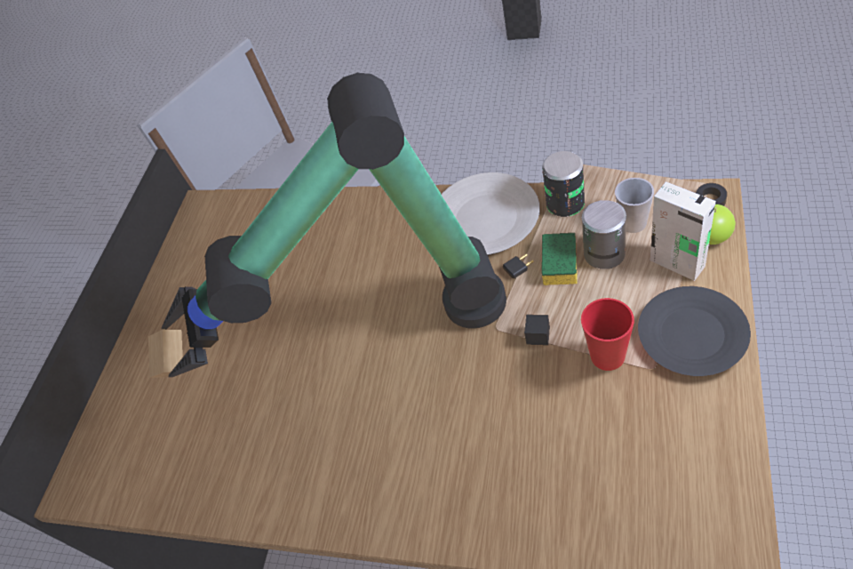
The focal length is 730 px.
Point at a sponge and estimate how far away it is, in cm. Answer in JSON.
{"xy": [559, 259], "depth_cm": 129.8}
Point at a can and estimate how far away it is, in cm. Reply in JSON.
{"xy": [604, 234], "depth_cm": 122.5}
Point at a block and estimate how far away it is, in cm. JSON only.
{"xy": [537, 330], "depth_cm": 121.8}
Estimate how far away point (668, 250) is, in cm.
124.1
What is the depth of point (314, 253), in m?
1.480
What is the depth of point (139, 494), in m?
1.235
